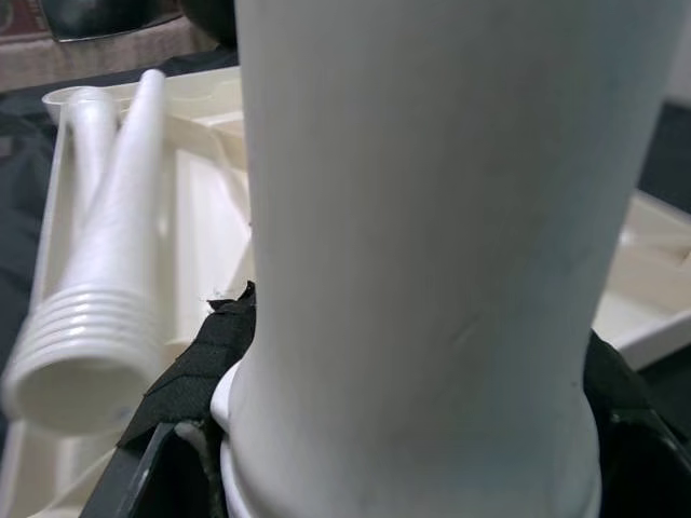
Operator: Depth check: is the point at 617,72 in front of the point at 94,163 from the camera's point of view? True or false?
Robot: true
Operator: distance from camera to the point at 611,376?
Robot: Somewhere near 72 millimetres.
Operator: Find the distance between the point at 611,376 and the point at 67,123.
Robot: 463 millimetres
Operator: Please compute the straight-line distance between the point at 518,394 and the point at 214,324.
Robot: ~54 millimetres
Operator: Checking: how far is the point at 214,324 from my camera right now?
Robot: 83 millimetres from the camera.
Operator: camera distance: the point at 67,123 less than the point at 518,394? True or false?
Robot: false
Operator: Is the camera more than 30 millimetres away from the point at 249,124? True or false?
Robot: true
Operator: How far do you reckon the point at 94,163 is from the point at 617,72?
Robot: Around 364 millimetres, point to point.
